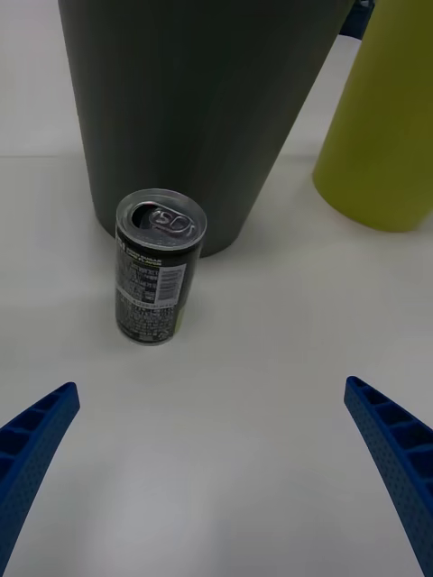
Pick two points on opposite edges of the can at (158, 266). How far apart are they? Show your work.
True size ≈ 4.9 cm
Edge pixels: (115, 266), (195, 266)
Size in the image = 195 − 115 = 80 px
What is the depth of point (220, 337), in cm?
28.6
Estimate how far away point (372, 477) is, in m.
0.240
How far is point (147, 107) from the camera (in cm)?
21.7
